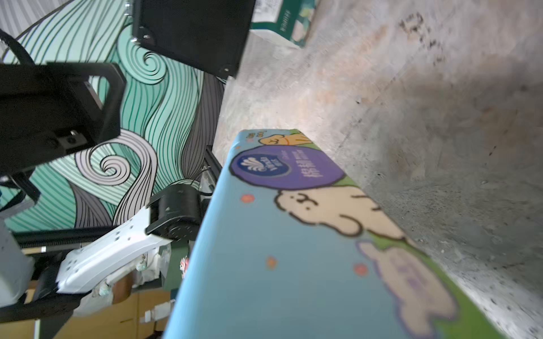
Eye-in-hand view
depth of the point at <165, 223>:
304 millimetres
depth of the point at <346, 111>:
219 millimetres
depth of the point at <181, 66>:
510 millimetres
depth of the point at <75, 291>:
313 millimetres
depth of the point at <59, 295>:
308 millimetres
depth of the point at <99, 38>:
422 millimetres
